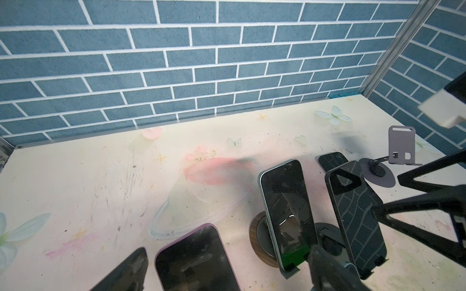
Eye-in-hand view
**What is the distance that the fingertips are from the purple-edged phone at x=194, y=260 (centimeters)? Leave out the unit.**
10.2

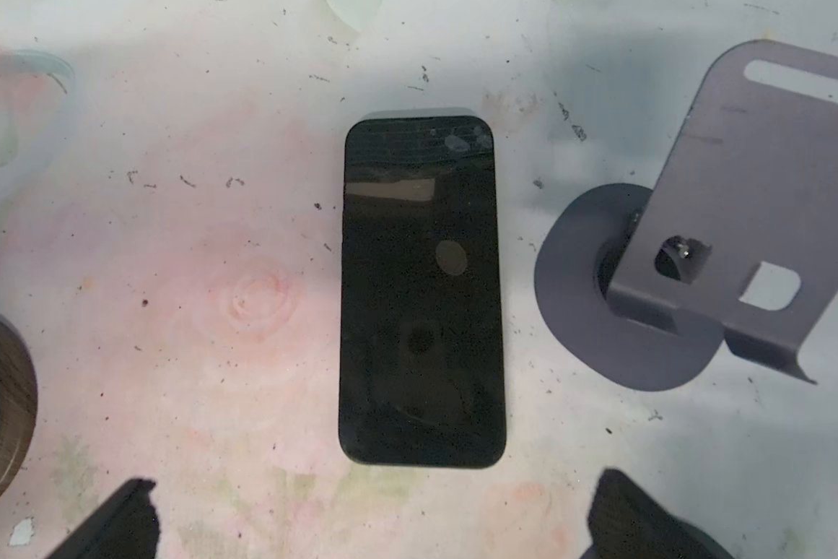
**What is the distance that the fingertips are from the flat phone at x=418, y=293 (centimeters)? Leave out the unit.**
13.2

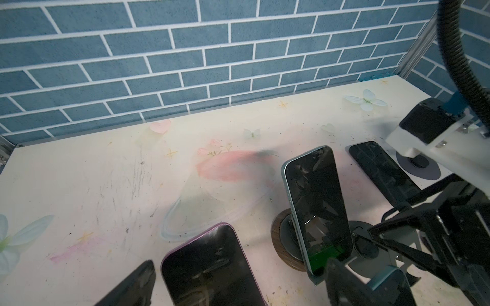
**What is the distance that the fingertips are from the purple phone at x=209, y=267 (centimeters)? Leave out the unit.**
7.5

